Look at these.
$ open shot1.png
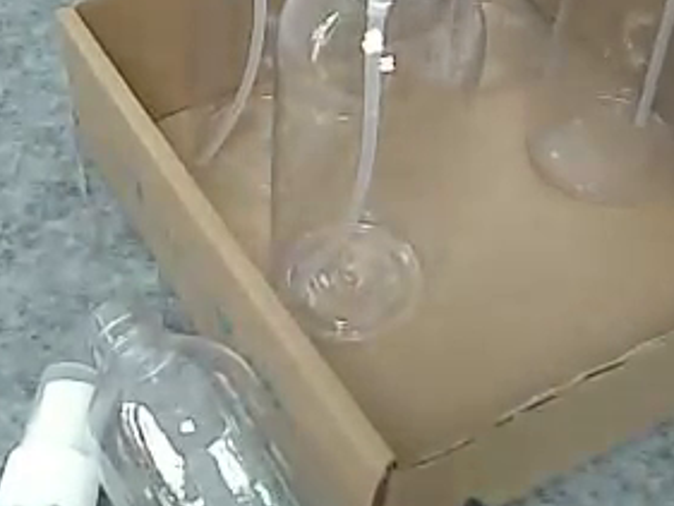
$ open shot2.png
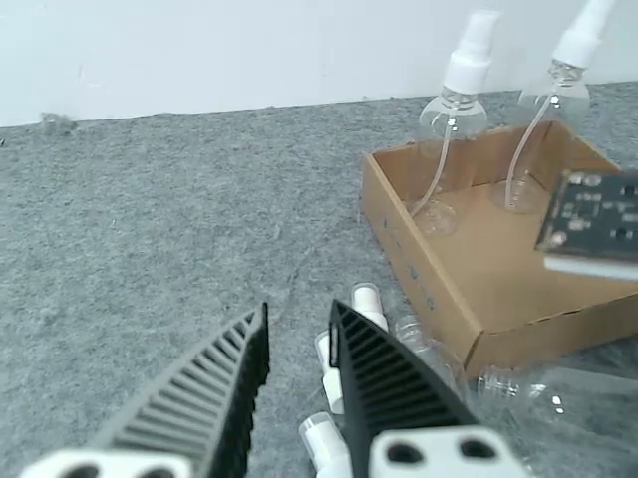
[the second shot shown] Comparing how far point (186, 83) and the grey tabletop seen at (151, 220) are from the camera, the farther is point (186, 83).
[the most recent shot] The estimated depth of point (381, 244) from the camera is 14.7 inches.
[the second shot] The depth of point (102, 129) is 19.9 inches.
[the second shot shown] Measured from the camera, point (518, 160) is 15.1 inches away.
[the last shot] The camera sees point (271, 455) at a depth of 10.3 inches.
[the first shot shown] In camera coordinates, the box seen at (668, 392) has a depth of 10.1 inches.
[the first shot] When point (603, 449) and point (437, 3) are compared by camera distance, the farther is point (603, 449).
